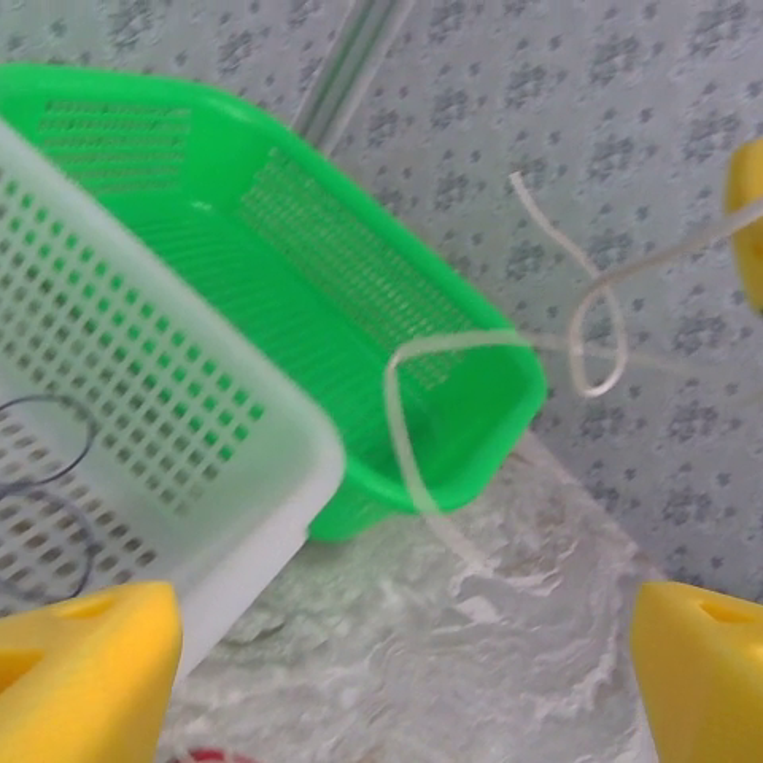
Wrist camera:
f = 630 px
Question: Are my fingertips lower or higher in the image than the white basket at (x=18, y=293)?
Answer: Lower.

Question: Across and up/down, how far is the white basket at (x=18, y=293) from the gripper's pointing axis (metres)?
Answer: Left: 0.199 metres, down: 0.024 metres.

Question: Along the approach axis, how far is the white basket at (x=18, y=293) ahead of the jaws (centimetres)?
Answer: Approx. 23.7 centimetres.

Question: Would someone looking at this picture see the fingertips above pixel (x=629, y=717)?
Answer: Yes.

